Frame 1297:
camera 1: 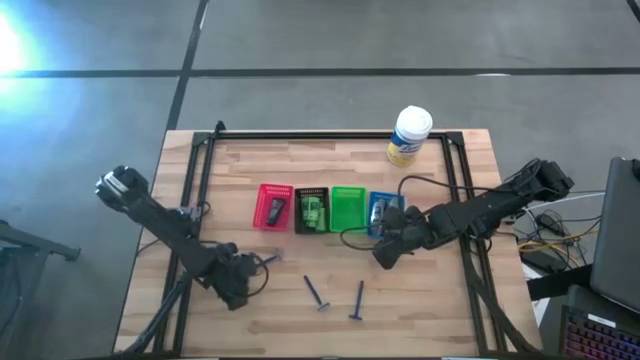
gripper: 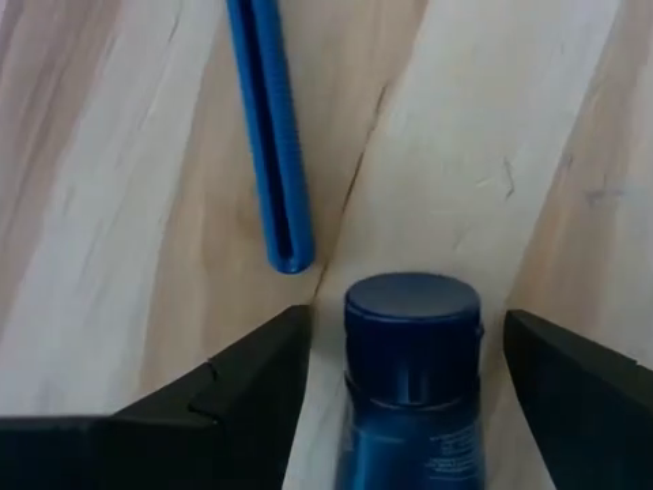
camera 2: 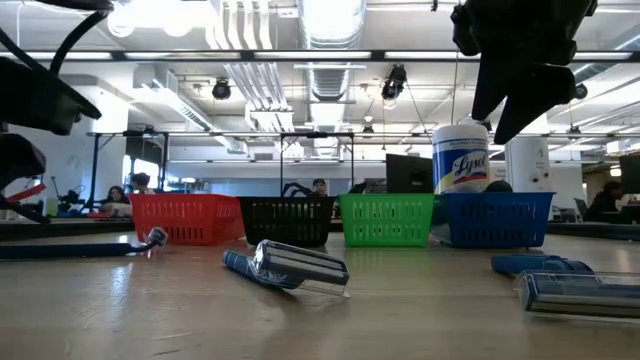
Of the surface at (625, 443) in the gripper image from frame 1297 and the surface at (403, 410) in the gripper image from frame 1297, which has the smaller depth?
surface at (625, 443) in the gripper image from frame 1297
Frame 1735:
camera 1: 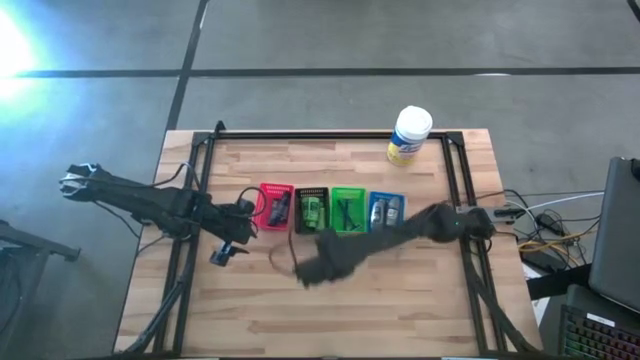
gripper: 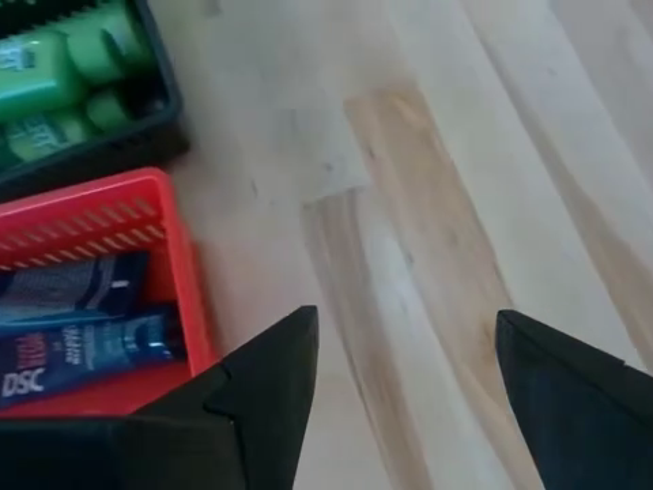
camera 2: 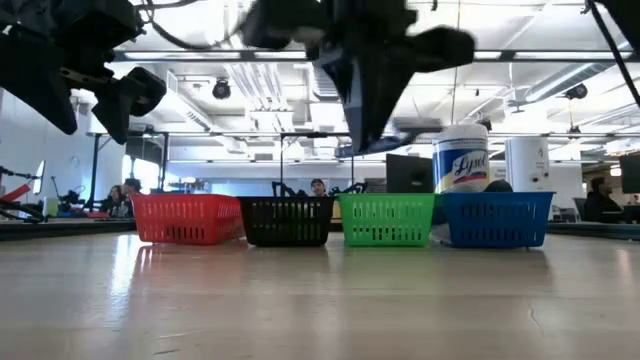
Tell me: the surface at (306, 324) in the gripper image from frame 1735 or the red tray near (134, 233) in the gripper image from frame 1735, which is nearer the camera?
surface at (306, 324) in the gripper image from frame 1735
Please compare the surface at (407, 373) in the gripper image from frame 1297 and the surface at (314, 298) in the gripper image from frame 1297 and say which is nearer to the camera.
surface at (407, 373) in the gripper image from frame 1297
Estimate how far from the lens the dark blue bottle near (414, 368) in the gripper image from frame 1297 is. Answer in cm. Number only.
8.5
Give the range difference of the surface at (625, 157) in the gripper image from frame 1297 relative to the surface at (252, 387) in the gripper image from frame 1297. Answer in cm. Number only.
3.3
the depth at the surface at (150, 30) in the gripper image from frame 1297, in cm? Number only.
10.3
